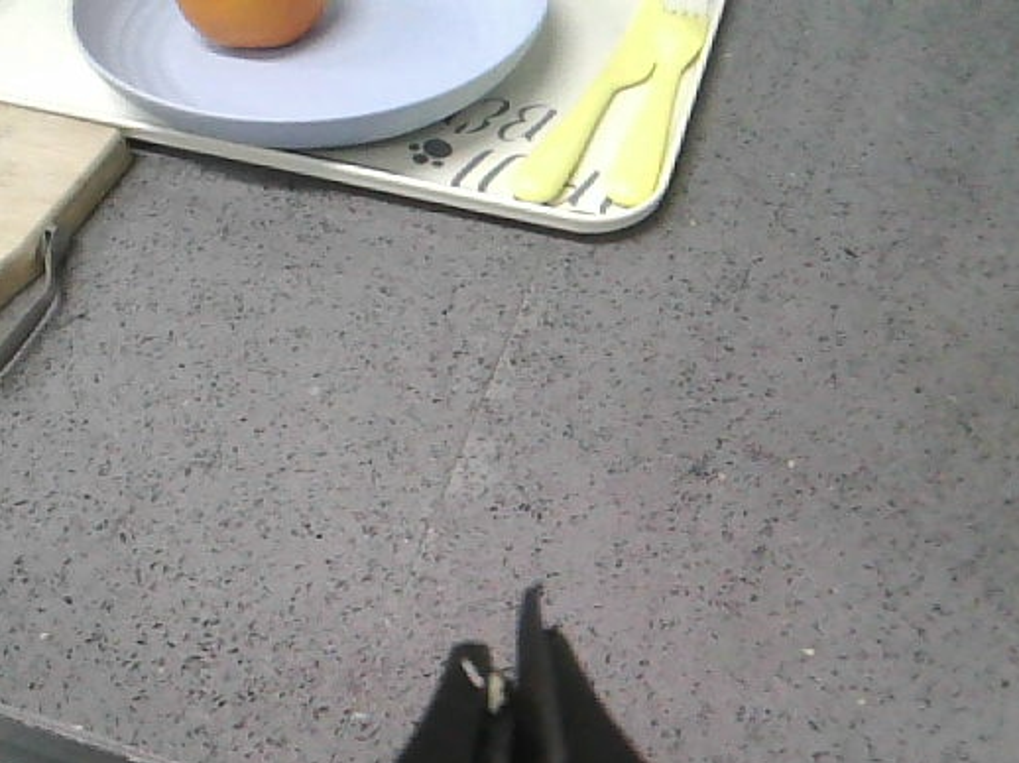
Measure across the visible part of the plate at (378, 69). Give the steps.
Physical size ≈ 18.0 cm
Edge pixels: (103, 74), (506, 74)
Apparent size = 506 - 103 = 403 px
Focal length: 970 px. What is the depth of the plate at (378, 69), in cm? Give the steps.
Distance = focal length · physical size / apparent size = 970 · 18.0 / 403 = 43.3 cm
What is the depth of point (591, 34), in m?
0.49
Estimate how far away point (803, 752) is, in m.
0.28
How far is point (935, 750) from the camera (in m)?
0.28
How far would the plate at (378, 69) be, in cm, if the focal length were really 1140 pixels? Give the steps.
Distance = focal length · physical size / apparent size = 1140 · 18.0 / 403 = 50.9 cm
